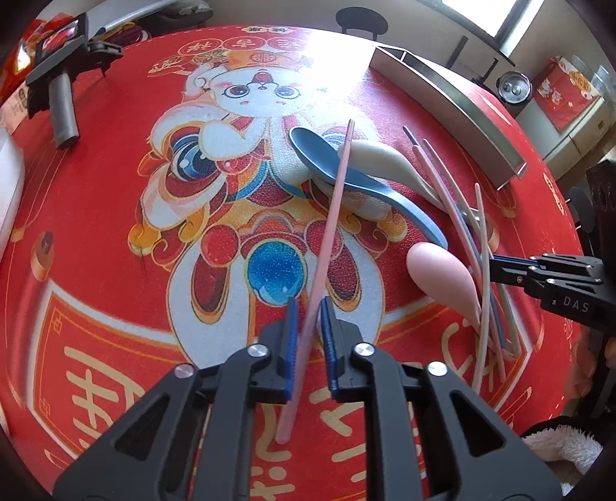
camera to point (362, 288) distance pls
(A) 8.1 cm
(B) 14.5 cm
B
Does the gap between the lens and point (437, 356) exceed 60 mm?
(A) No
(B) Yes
B
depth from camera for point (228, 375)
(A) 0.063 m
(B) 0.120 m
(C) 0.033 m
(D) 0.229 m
A
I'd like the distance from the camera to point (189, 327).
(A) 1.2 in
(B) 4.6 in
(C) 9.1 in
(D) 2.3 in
B
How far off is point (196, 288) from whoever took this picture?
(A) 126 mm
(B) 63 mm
A
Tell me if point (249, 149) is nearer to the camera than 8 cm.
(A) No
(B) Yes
A
